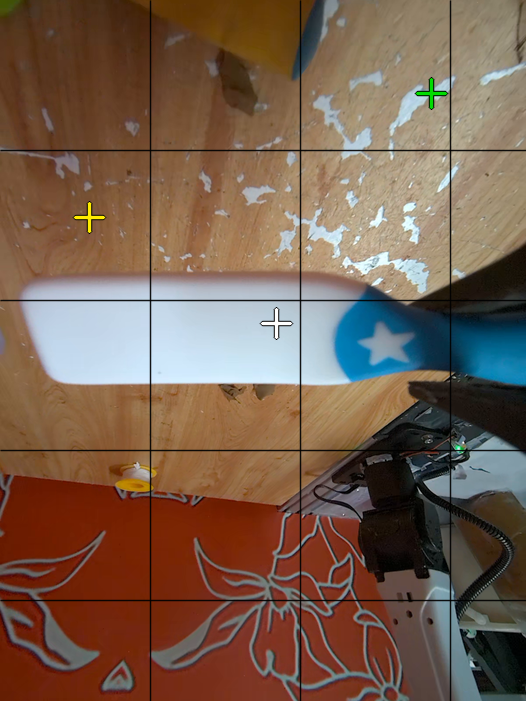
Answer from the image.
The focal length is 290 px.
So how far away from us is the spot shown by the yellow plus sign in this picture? Around 0.197m.
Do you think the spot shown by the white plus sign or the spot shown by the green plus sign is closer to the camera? The spot shown by the white plus sign is the nearer one.
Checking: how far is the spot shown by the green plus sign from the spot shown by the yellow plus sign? It comes to 0.201m.
